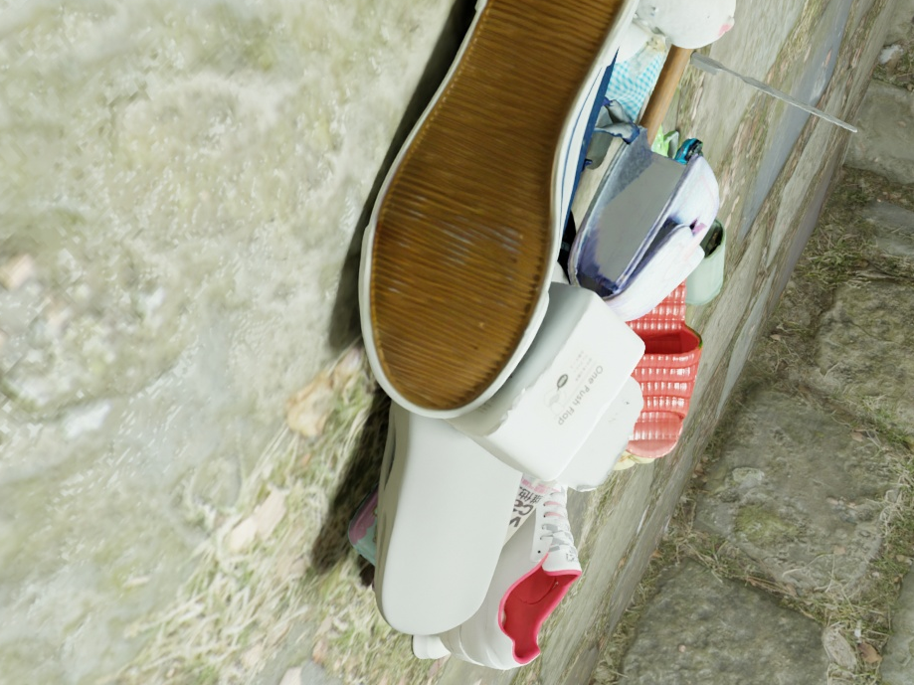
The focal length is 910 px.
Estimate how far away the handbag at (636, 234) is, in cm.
67.6
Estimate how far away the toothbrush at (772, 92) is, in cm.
90.3
